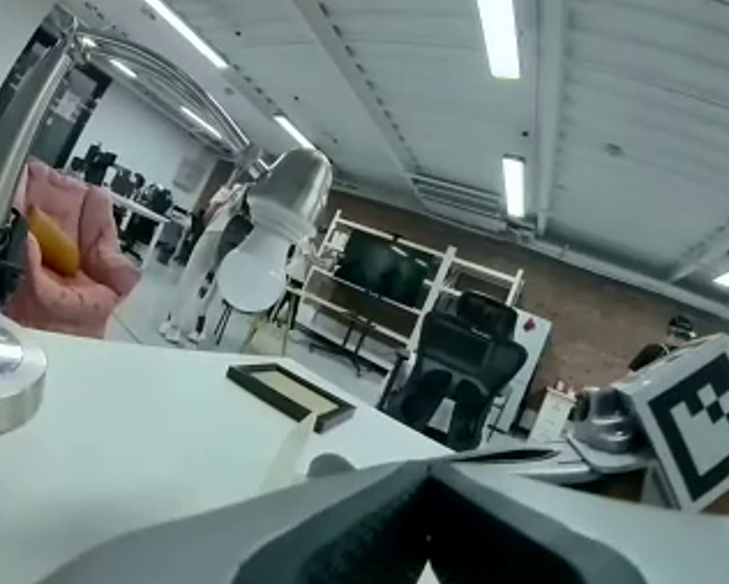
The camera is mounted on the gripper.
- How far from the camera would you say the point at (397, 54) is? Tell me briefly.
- That's 2.60 m.
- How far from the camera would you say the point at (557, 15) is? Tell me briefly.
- That's 1.33 m.
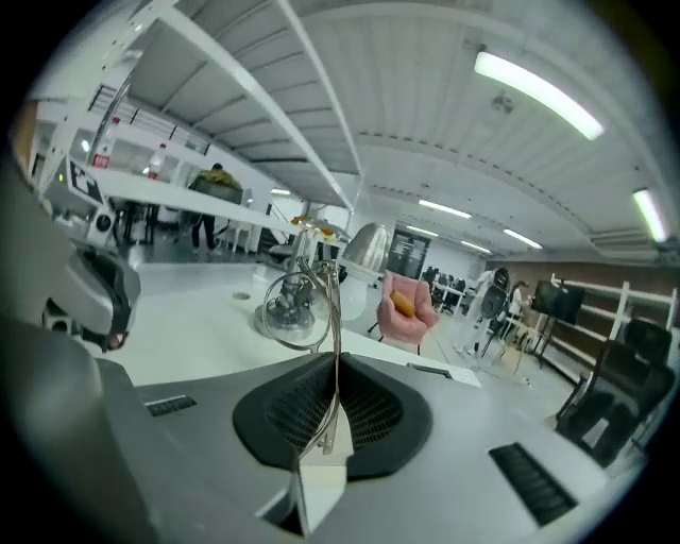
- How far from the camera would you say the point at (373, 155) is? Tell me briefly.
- That's 2.60 m.
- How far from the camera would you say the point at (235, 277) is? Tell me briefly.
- That's 0.90 m.
